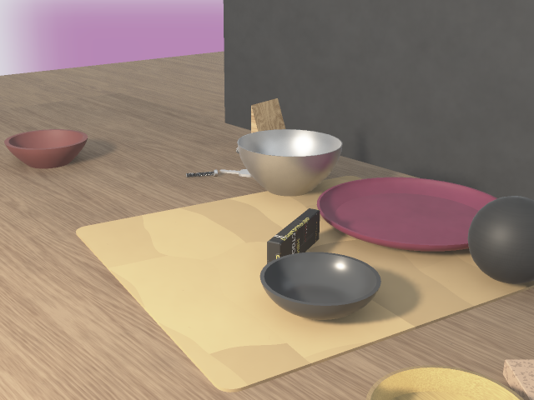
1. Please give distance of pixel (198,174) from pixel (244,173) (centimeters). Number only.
5.3
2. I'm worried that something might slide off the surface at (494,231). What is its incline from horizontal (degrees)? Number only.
63
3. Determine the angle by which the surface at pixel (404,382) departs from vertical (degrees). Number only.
2
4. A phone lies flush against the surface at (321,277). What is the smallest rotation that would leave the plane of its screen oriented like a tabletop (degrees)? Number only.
41
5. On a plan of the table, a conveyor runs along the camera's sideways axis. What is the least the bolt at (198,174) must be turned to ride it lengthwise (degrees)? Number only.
16
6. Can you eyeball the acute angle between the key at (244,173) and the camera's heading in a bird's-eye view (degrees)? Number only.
76
